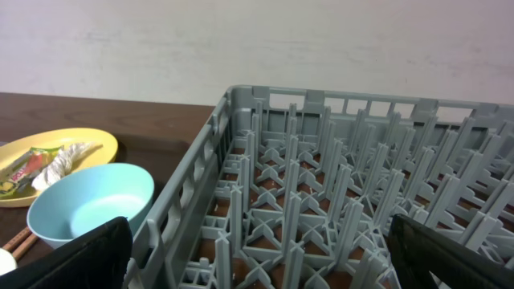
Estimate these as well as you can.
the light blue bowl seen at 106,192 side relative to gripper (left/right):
left
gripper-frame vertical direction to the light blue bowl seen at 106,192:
down
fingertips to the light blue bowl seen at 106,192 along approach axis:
8 in
